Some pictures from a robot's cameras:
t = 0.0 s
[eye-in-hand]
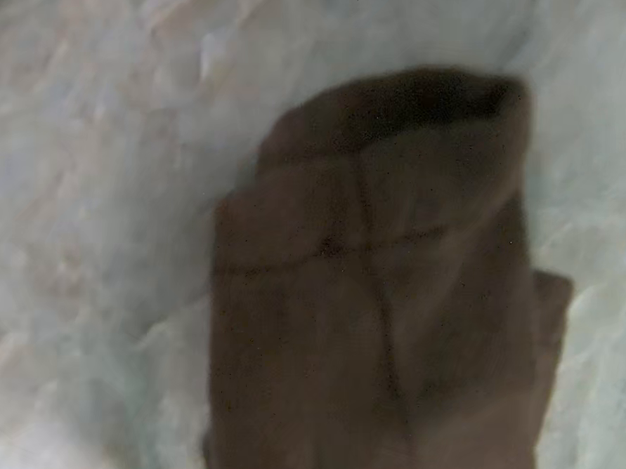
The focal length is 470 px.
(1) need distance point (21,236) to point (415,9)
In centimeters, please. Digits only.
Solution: 8.5
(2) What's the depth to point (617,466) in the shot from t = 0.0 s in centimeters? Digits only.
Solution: 16.9
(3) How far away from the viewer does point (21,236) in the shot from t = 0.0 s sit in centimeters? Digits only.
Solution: 7.3
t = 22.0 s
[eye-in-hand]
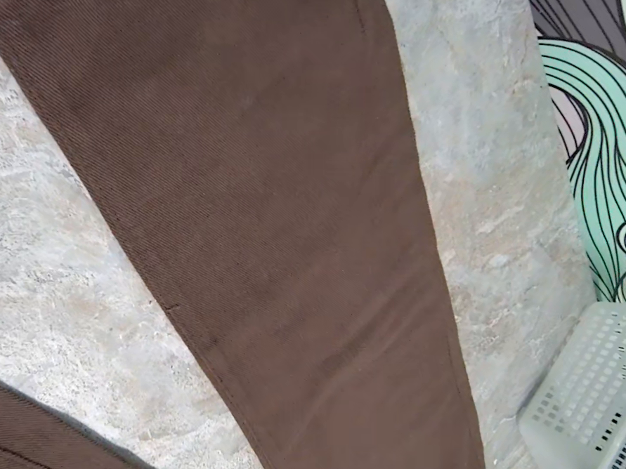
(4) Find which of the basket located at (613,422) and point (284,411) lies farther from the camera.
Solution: basket located at (613,422)
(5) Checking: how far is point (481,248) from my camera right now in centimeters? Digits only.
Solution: 48.5
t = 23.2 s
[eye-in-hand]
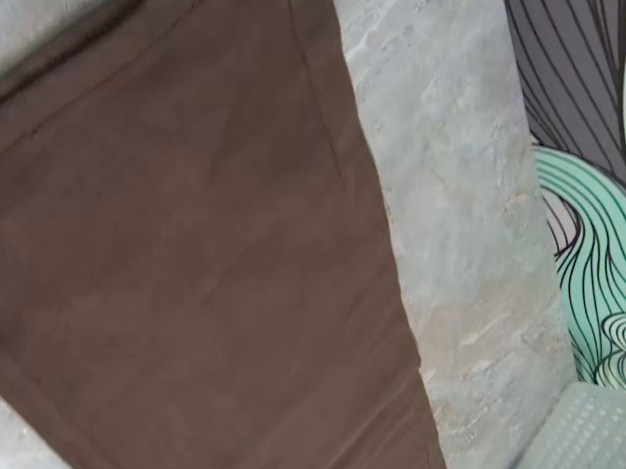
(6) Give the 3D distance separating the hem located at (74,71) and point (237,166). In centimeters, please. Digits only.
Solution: 8.6
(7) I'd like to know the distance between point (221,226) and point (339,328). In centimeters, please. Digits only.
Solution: 12.6
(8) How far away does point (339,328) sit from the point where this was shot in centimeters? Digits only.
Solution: 32.1
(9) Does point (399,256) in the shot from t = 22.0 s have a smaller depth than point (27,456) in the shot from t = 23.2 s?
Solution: No
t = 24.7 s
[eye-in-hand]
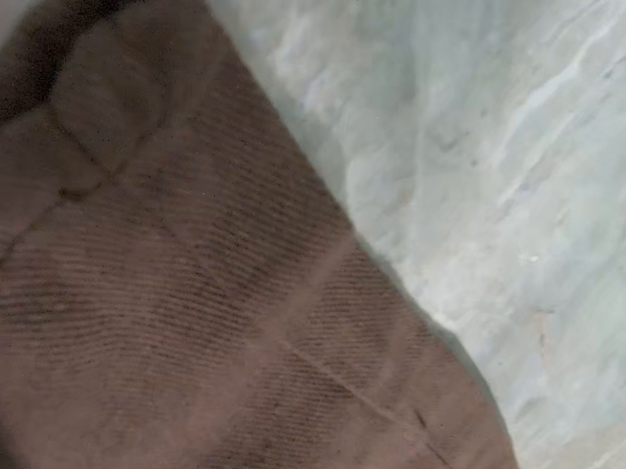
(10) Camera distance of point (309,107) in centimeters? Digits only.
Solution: 8.7
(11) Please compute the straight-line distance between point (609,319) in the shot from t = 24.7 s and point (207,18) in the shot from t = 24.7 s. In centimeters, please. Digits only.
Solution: 21.7
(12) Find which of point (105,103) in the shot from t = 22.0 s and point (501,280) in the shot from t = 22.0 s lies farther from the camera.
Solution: point (501,280) in the shot from t = 22.0 s
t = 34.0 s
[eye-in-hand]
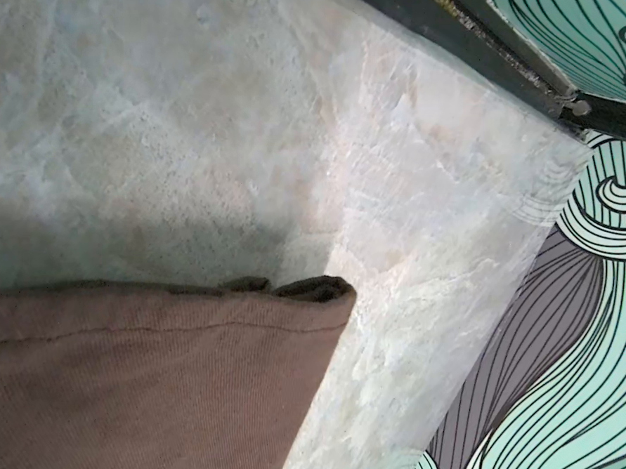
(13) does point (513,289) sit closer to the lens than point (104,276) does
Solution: No
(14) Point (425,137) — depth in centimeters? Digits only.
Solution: 26.2
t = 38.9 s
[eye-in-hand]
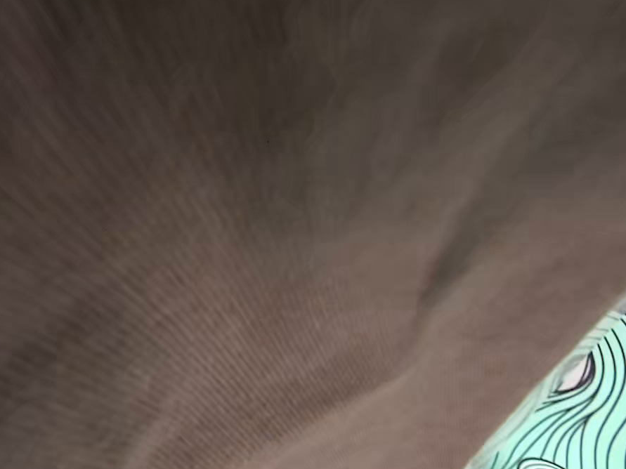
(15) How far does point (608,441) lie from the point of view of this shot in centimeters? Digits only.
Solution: 53.2
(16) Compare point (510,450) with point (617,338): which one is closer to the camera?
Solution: point (617,338)
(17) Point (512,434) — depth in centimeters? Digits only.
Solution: 63.5
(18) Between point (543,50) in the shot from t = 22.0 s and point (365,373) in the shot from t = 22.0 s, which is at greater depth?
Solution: point (543,50) in the shot from t = 22.0 s
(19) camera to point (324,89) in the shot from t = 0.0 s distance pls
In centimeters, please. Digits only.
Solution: 9.4
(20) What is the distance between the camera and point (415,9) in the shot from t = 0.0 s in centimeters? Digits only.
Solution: 9.9
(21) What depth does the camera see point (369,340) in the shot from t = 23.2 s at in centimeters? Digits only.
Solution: 34.7
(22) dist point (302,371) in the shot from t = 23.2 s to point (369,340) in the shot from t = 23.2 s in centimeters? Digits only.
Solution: 6.2
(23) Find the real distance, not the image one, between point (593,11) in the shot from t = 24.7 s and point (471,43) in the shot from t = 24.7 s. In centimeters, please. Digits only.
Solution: 3.9
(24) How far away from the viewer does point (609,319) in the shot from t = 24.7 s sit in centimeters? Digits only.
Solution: 22.4
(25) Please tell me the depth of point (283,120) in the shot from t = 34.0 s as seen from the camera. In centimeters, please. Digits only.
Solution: 17.3
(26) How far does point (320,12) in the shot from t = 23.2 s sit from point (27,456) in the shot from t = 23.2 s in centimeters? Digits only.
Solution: 23.7
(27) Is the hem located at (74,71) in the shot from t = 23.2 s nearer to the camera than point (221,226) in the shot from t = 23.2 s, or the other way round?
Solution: hem located at (74,71) in the shot from t = 23.2 s
